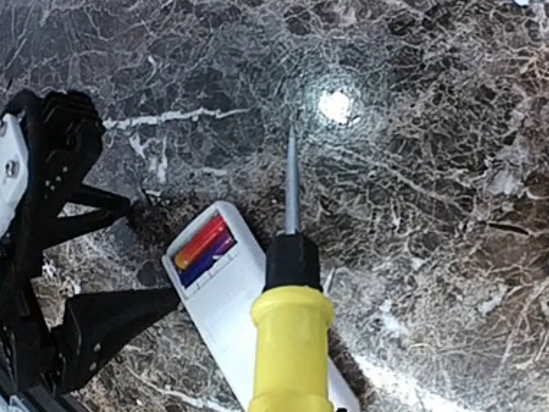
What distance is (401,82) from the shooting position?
8.51 inches

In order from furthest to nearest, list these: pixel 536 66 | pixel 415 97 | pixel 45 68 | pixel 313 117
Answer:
pixel 45 68 → pixel 313 117 → pixel 415 97 → pixel 536 66

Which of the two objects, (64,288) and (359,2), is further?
(64,288)

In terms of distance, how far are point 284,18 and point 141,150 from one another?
123 millimetres

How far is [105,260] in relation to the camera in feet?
1.05

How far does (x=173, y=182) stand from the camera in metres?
0.29

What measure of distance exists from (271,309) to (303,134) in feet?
0.49

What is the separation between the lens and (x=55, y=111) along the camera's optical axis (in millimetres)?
176

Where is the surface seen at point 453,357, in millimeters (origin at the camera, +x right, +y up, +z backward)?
(78, -67, -200)

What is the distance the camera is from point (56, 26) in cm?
36.8

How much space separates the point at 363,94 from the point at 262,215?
0.262 feet

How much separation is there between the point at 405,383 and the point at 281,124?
14.1 centimetres

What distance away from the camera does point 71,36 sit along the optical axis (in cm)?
35.5

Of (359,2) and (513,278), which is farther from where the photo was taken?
(359,2)

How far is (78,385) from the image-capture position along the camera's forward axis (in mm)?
235

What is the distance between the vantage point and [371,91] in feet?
0.73

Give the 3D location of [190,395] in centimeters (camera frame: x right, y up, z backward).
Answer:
(-5.0, -11.4, -27.9)

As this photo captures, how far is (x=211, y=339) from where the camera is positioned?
9.81 inches

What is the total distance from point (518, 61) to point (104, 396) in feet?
1.08

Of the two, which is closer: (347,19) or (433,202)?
(433,202)

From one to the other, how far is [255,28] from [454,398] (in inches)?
8.41

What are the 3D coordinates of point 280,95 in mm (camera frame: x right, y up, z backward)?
(3, 57, -250)

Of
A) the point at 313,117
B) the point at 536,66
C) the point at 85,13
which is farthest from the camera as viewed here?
the point at 85,13
